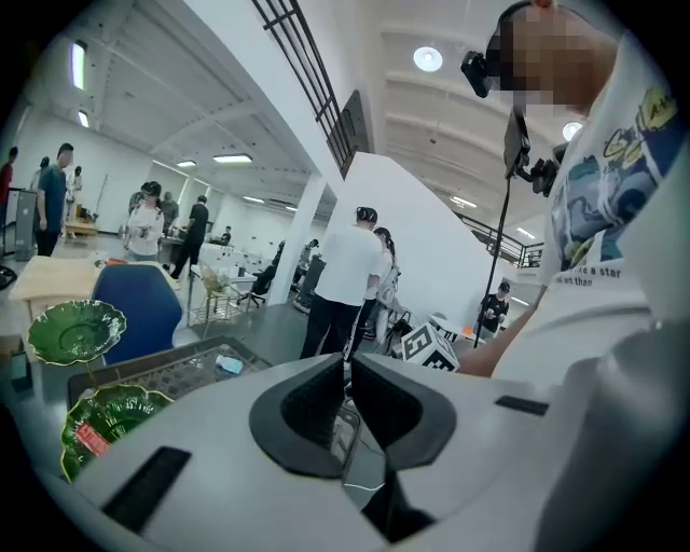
How far away does the surface at (226, 206) sit from the point where this was shot? No need to be exact. Don't use digits.
four hundred eighty-eight centimetres
which one closer to camera, the surface at (439, 132) or the surface at (283, 134)?
the surface at (283, 134)
How far into the scene is the surface at (346, 156), counting from the camera? No need to be exact. Don't use digits.
three hundred forty-two centimetres
Judge whether the surface at (232, 320) lies more than 76 centimetres away from the camera. (Y/N)
Y
